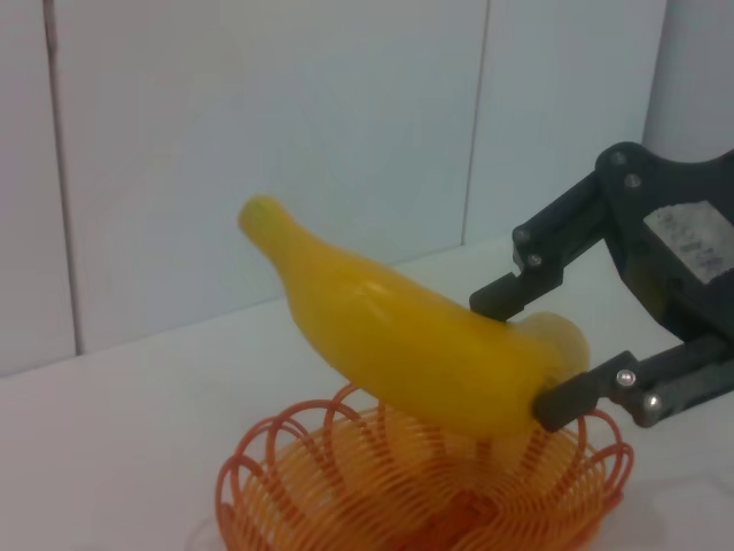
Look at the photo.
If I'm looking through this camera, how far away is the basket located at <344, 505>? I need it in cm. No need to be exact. about 29 centimeters
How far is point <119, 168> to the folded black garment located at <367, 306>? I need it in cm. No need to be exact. not in the image
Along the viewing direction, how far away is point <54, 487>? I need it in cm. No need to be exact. about 32 centimeters
